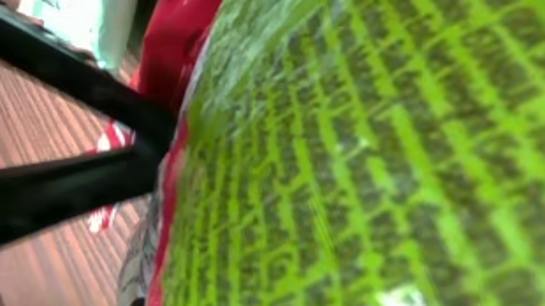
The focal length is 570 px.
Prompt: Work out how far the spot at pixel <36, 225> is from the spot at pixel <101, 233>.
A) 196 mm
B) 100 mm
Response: B) 100 mm

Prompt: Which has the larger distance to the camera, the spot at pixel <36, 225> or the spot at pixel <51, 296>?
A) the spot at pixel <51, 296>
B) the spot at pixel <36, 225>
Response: A) the spot at pixel <51, 296>

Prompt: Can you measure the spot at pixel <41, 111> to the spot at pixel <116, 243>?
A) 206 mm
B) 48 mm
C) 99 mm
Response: C) 99 mm

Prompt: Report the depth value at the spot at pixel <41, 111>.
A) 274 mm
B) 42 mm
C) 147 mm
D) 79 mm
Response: A) 274 mm

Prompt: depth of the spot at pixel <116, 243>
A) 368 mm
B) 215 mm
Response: B) 215 mm

